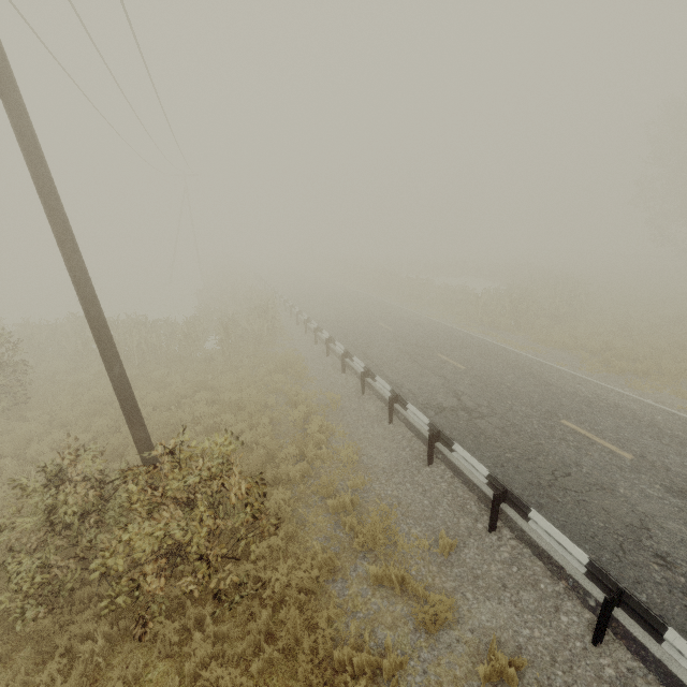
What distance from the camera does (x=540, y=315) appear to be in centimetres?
2011

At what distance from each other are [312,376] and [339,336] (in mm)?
4680

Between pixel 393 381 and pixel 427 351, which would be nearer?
pixel 393 381

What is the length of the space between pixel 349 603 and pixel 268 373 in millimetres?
9362

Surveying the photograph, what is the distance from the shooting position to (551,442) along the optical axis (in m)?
8.50

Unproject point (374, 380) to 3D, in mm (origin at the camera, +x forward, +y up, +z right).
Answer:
(11359, -1225, 1012)

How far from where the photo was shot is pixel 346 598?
5336mm

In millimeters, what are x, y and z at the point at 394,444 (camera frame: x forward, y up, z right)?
(9031, -2667, 1341)

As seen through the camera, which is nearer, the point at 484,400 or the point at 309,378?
the point at 484,400

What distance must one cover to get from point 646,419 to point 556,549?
6693mm

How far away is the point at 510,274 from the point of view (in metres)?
32.5

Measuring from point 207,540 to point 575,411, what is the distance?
32.7 feet

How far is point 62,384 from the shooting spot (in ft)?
41.5

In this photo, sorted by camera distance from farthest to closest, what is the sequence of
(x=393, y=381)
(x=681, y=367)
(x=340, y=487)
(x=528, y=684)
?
(x=681, y=367)
(x=393, y=381)
(x=340, y=487)
(x=528, y=684)

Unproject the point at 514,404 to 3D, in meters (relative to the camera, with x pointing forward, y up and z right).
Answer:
(10.38, -1.83, 5.17)

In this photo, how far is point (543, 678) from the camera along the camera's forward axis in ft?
14.1

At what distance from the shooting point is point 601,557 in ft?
18.4

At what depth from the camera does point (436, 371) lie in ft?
42.2

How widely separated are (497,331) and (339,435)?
13.0 metres

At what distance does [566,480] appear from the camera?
7.27m

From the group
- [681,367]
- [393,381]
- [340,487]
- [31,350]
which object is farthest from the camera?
[31,350]

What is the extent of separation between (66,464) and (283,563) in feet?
12.4
